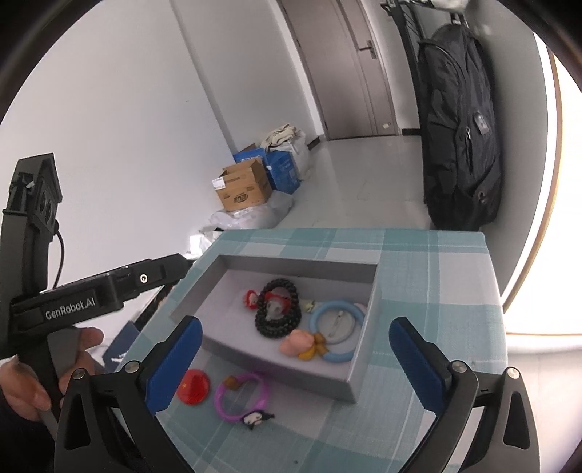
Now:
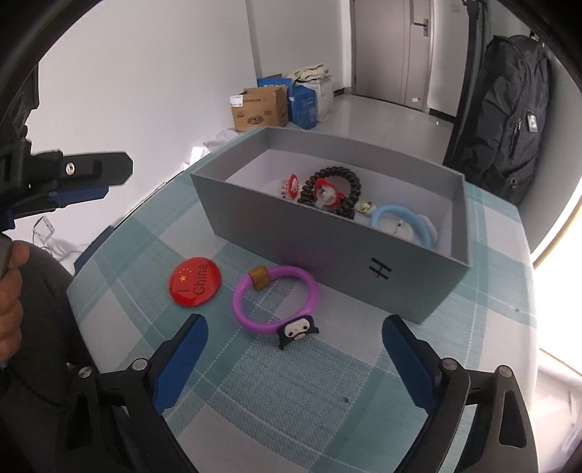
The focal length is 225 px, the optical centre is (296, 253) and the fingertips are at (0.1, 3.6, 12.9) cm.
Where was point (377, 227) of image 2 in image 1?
[312, 333]
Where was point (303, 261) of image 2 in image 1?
[259, 369]
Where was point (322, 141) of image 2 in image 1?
[260, 263]
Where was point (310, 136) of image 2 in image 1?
[252, 259]
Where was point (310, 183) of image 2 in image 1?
[261, 297]
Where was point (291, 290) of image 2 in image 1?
[256, 388]
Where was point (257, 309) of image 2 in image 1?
[234, 404]
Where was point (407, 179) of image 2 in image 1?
[333, 279]
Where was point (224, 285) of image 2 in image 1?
[213, 388]
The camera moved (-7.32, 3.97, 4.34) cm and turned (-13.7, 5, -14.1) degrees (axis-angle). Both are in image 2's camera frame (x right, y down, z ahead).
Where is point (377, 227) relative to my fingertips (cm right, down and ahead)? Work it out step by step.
Same point in image 1: (312, 333)
Lens distortion: small
Corrected for the turn = (312, 333) rotated by (13.7, -5, 14.1) degrees = (280, 276)
Shift in x = 280 - 377 = -97 px
Pixels from centre = 280 - 296 = -16 px
Depth = (focal length · move right - pixels from centre · move ahead) / shift = (225 · (-7.32) - (-16) · 4.34) / (-97) = (-1647 - (-69.44)) / (-97) = -1577.56 / (-97) = 16.3 cm
Right of the camera ≈ 6.1 cm
Down from the camera ≈ -1.9 cm
From the fingertips = (right, down, depth) - fingertips = (6.1, -1.9, 16.3) - (0.1, 3.6, 12.9) = (6.0, -5.5, 3.4) cm
If I closed now, would that point be between the fingertips? no
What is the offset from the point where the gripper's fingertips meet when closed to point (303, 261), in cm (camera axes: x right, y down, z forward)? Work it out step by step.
Same point in image 1: (259, 369)
Lens distortion: too large to triangulate
Estimated depth ≈ 14.1 cm
Right of the camera = (x - centre x) · depth / focal length = (303 - 296) · 14.1 / 225 = 0.4 cm
Down from the camera = (y - centre y) · depth / focal length = (261 - 253) · 14.1 / 225 = 0.5 cm
From the fingertips = (right, down, depth) - fingertips = (0.4, 0.5, 14.1) - (0.1, 3.6, 12.9) = (0.3, -3.1, 1.2) cm
If I closed now, would that point be between the fingertips? no
